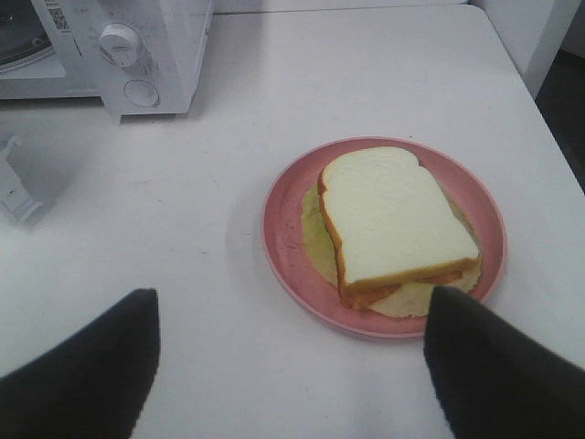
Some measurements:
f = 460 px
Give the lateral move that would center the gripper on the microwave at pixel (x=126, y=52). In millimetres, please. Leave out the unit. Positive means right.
-151
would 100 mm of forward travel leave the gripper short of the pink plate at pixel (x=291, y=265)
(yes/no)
Yes.
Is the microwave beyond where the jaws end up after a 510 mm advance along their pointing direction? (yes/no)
No.
